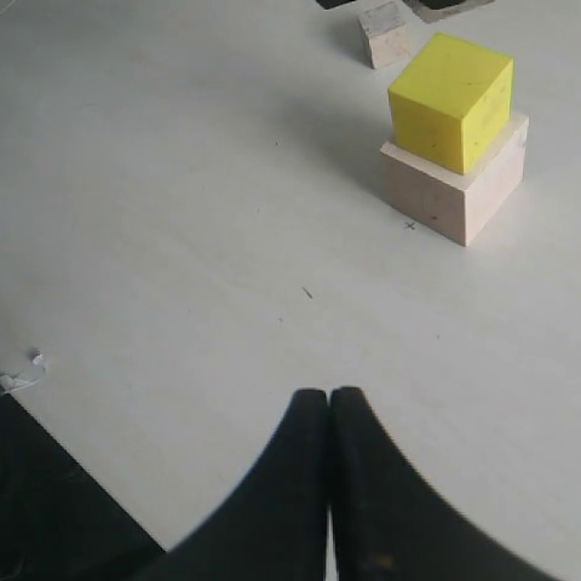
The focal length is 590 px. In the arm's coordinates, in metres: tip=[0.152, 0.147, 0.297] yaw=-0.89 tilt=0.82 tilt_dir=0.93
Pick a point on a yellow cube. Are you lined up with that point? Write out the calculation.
Yellow cube: pixel (450, 99)
Where the gripper would land if lowered vertically: (431, 514)
Gap right in the image ≈ 0.037 m
Gap up in the image ≈ 0.244 m
Image right, in the arm's axes = (cos(yaw), sin(yaw)) = (cos(-0.89), sin(-0.89)) = (0.629, -0.777)
Image up, in the arm's axes = (-sin(yaw), cos(yaw)) = (0.777, 0.629)
Move = gap right · image right + gap up · image up = 0.037 · (0.629, -0.777) + 0.244 · (0.777, 0.629) = (0.213, 0.125) m
Target = tip + move = (0.152, 0.147) + (0.213, 0.125) = (0.365, 0.272) m
Length of the move = √(0.213² + 0.125²) = 0.247 m
Lined up (within 0.02 m)? 0.247 ≥ 0.02, so no
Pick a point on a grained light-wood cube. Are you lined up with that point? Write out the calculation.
Grained light-wood cube: pixel (446, 200)
Where the gripper would land if lowered vertically: (431, 514)
Gap right in the image ≈ 0.028 m
Gap up in the image ≈ 0.219 m
Image right, in the arm's axes = (cos(yaw), sin(yaw)) = (cos(-0.89), sin(-0.89)) = (0.629, -0.777)
Image up, in the arm's axes = (-sin(yaw), cos(yaw)) = (0.777, 0.629)
Move = gap right · image right + gap up · image up = 0.028 · (0.629, -0.777) + 0.219 · (0.777, 0.629) = (0.188, 0.116) m
Target = tip + move = (0.152, 0.147) + (0.188, 0.116) = (0.340, 0.263) m
Length of the move = √(0.188² + 0.116²) = 0.221 m
Lined up (within 0.02 m)? 0.221 ≥ 0.02, so no
